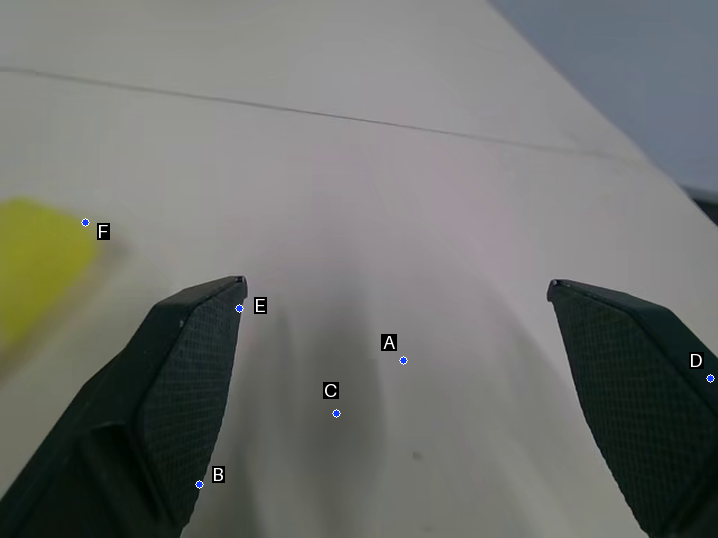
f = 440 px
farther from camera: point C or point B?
point C
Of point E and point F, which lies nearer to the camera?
point E
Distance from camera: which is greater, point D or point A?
point A
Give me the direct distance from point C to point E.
4.2 cm
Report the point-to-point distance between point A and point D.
8.4 cm
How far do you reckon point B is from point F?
10.3 cm
